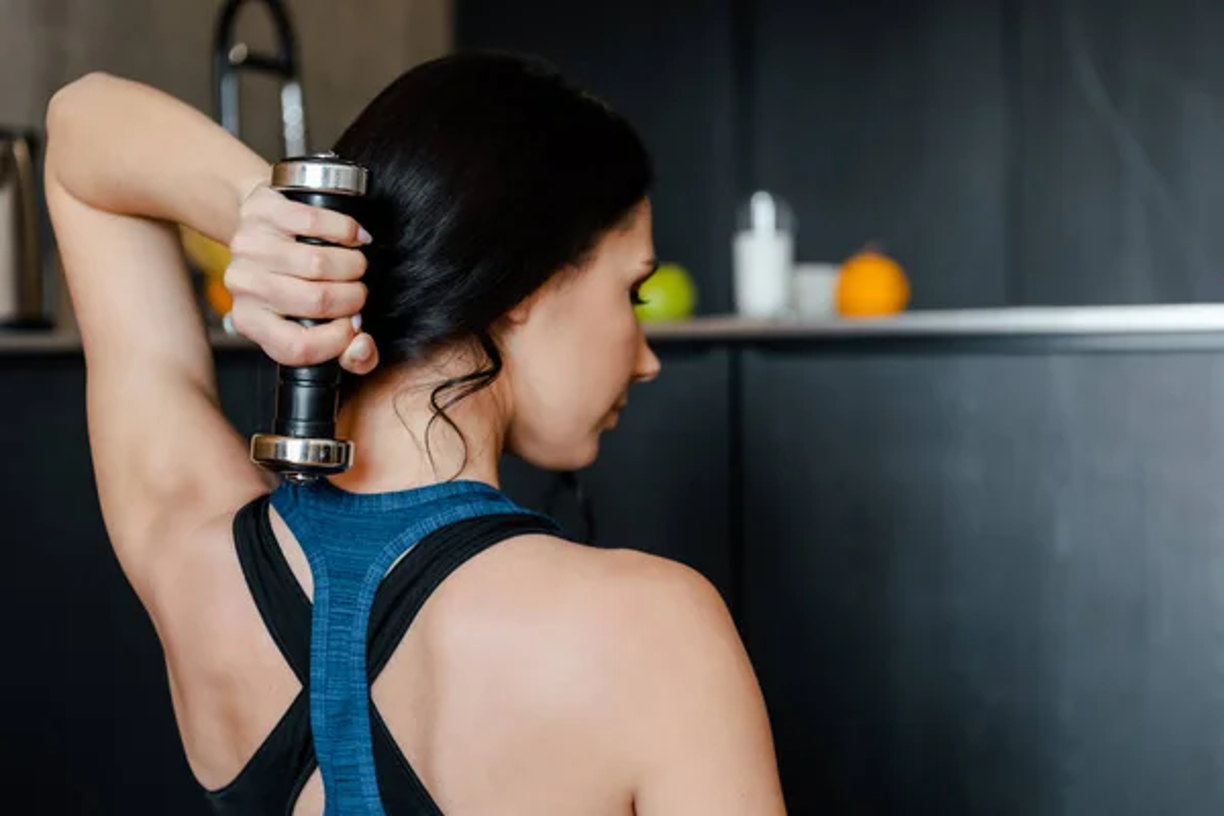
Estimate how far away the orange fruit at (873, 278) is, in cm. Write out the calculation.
Endpoints: (835, 288), (911, 288)
Physical span: about 11.6 cm
Span in pixels = 911 - 835 = 76 px
Focal length: about 1470 px
Depth = focal length * physical span / span in pixels = 1470 * 11.6 / 76 = 224.4 cm
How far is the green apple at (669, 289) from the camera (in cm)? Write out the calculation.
Endpoints: (666, 262), (666, 321)
Physical span: about 9.3 cm
Span in pixels = 321 - 262 = 59 px
Depth = focal length * physical span / span in pixels = 1470 * 9.3 / 59 = 231.7 cm
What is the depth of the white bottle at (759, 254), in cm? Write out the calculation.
Endpoints: (762, 189), (762, 318)
Physical span: about 20.3 cm
Span in pixels = 318 - 189 = 129 px
Depth = focal length * physical span / span in pixels = 1470 * 20.3 / 129 = 231.3 cm
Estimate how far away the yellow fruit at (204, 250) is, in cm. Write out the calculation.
Endpoints: (180, 233), (230, 259)
Physical span: about 8.6 cm
Span in pixels = sqrt((230 - 180)^2 + (259 - 233)^2) = 56 px
Depth = focal length * physical span / span in pixels = 1470 * 8.6 / 56 = 225.8 cm
